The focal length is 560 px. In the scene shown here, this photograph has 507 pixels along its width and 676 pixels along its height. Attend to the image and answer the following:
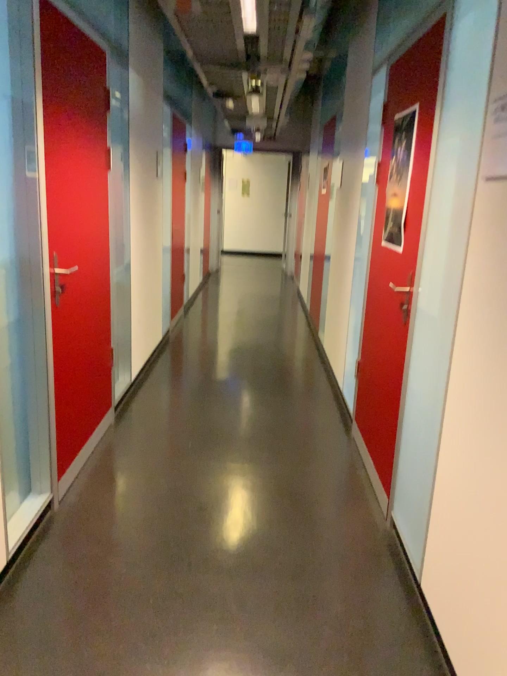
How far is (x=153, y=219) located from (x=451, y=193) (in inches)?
111

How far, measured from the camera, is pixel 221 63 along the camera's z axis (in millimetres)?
3951

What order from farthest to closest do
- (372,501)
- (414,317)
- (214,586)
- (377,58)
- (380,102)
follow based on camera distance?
(377,58)
(380,102)
(372,501)
(414,317)
(214,586)

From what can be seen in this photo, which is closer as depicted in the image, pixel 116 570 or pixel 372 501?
pixel 116 570

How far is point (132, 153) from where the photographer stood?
3.72 metres

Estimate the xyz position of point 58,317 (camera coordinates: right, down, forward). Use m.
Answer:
(-0.82, -0.06, 2.38)

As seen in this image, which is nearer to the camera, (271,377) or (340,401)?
(340,401)

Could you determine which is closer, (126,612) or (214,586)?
(126,612)

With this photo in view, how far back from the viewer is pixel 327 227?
4754 millimetres

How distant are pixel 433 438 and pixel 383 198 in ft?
4.93

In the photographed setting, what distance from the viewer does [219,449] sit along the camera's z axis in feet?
10.7

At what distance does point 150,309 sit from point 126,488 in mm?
1889

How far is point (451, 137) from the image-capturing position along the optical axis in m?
1.90

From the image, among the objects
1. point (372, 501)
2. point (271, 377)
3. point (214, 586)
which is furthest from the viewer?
point (271, 377)

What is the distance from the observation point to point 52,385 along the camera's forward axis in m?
2.35

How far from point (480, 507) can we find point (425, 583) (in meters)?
0.56

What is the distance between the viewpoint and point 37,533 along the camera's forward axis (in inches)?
92.4

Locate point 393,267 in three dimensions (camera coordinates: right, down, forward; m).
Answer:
(0.71, -0.32, 2.81)

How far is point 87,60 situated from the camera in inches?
103

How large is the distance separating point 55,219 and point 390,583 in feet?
6.44

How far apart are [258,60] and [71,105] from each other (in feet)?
5.00

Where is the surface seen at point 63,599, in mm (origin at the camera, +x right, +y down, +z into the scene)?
(-670, 952, 1991)

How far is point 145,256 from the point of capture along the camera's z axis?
13.5 feet
